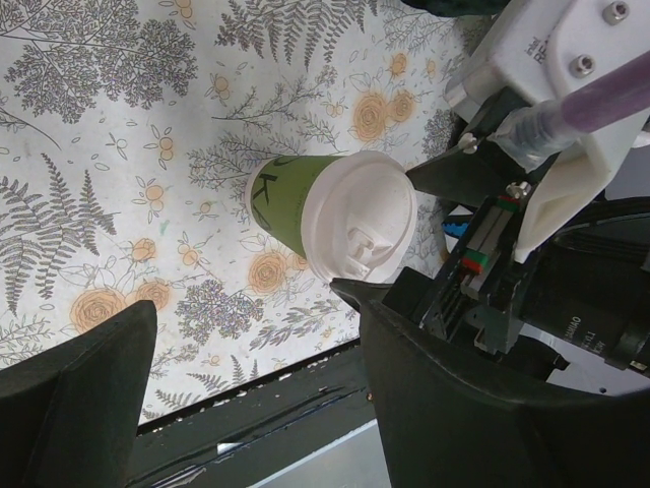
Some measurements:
Measured sideways from the fingers, the position of the white lid located at <358, 228> is 6 cm right.
Judging by eye, the white lid located at <358, 228> is 27 cm from the camera.
